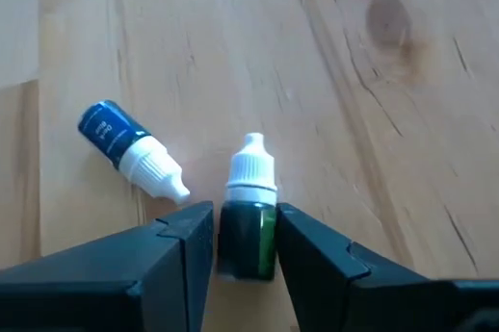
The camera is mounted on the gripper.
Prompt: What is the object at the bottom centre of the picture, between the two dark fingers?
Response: It is a small dropper bottle with a dark green body and a white cap.

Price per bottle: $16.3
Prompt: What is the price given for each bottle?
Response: $16.3

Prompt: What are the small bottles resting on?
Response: A wooden surface

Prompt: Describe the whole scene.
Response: Two small dropper bottles with white caps are on a light wooden surface. One stands upright between the black fingers of a gripper, and the other, with a blue label, lies on its side to the left.

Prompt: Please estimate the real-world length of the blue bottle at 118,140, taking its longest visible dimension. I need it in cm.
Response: I'd say 4.8 centimetres.

